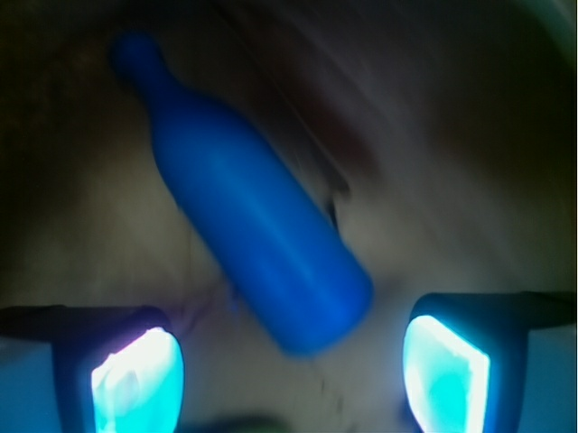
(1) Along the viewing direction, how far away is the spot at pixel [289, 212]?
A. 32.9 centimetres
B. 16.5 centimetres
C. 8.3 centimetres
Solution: C. 8.3 centimetres
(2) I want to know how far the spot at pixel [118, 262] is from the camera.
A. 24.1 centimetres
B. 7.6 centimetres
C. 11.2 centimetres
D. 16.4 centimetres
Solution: C. 11.2 centimetres
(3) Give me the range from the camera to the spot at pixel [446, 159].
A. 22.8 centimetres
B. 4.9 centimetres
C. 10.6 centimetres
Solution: C. 10.6 centimetres
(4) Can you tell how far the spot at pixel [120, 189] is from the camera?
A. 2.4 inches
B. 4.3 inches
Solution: B. 4.3 inches
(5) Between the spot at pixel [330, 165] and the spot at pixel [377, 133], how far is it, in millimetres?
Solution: 20 millimetres
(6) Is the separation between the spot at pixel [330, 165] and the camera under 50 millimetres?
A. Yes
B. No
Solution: B. No
